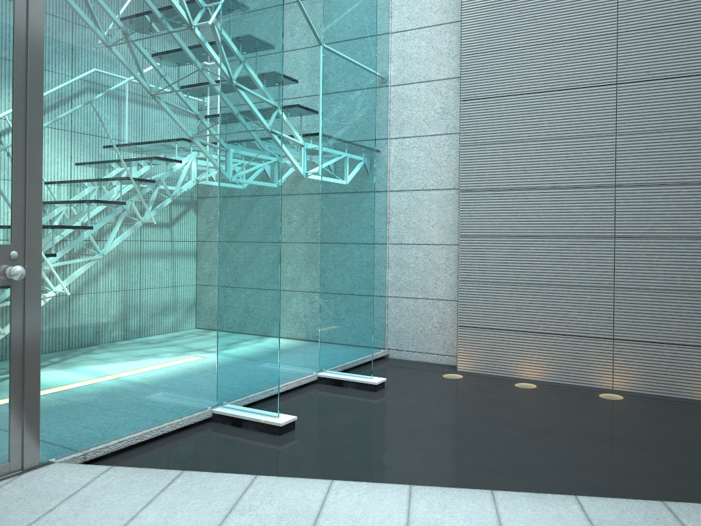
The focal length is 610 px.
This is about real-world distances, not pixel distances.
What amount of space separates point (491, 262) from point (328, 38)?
1.81 metres

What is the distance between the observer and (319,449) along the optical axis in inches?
102

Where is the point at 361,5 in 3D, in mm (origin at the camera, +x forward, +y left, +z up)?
(3695, -65, 1442)

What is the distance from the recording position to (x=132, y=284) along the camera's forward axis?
8.40ft

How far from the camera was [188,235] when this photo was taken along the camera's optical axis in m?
2.84

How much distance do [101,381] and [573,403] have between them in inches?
96.8

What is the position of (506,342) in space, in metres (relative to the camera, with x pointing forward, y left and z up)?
(4.01, -1.03, -0.66)

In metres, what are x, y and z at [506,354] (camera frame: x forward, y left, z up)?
(4.02, -1.04, -0.75)

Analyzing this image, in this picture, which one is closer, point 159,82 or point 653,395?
point 159,82

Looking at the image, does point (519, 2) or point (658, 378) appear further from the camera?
point (519, 2)

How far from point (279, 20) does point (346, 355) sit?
1.98 meters

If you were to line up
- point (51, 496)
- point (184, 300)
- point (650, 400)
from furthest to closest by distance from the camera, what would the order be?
point (650, 400), point (184, 300), point (51, 496)

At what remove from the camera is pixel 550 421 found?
3.03m

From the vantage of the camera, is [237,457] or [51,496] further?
[237,457]

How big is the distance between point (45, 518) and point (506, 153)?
3267 millimetres

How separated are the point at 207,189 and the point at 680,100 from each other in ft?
8.98

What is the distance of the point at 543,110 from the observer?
3.90 m

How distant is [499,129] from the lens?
159 inches

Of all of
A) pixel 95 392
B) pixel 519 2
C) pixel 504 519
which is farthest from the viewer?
pixel 519 2

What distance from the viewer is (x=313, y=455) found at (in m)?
2.52

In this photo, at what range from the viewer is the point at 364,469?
2.36 metres

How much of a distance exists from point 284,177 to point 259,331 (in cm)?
100

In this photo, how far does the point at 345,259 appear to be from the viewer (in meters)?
3.74
